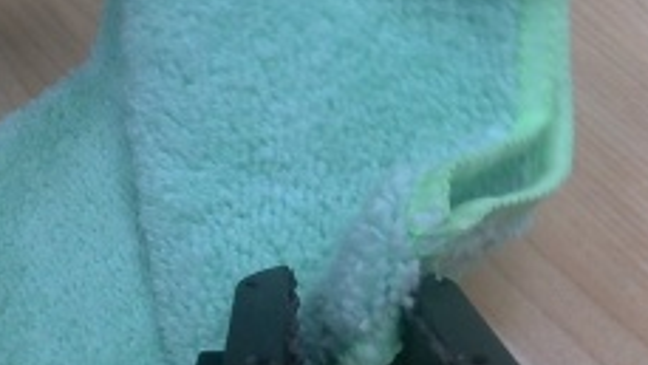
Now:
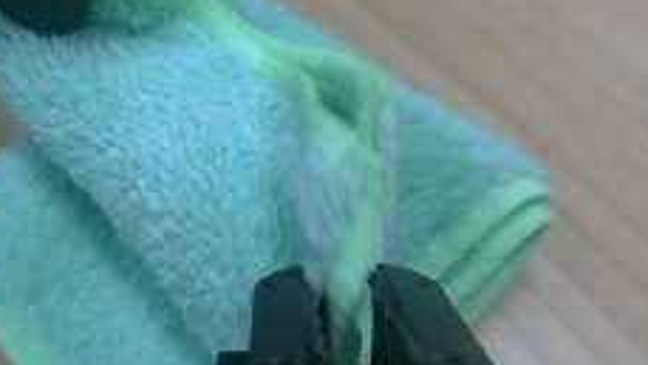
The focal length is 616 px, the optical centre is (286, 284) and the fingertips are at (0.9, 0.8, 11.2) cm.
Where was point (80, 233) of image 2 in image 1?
out of view
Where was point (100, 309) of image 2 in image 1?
[2, 360]
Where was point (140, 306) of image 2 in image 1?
[44, 355]
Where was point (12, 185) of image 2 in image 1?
out of view
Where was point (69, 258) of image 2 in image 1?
out of view
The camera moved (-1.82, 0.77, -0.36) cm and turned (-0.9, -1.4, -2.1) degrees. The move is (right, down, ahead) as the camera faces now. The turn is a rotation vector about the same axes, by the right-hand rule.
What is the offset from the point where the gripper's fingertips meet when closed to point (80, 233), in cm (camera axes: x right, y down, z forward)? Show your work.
Same point in image 1: out of view, so can't triangulate
Depth by eye ≈ 14.4 cm
Right of the camera = (x − centre x) × depth ÷ focal length = (80 − 286) × 14.4 ÷ 616 = -4.8 cm
Down from the camera = (y − centre y) × depth ÷ focal length = (233 − 284) × 14.4 ÷ 616 = -1.2 cm
Offset = (right, down, depth) − fingertips = (-4.8, -1.2, 14.4) − (0.9, 0.8, 11.2) = (-5.7, -2.0, 3.2) cm
Between the fingers? no
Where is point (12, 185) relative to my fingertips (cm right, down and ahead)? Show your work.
Same point in image 1: out of view, so can't triangulate
Depth by eye ≈ 15.6 cm
Right of the camera = (x − centre x) × depth ÷ focal length = (12 − 286) × 15.6 ÷ 616 = -6.9 cm
Down from the camera = (y − centre y) × depth ÷ focal length = (185 − 284) × 15.6 ÷ 616 = -2.5 cm
Offset = (right, down, depth) − fingertips = (-6.9, -2.5, 15.6) − (0.9, 0.8, 11.2) = (-7.8, -3.3, 4.4) cm
Between the fingers? no
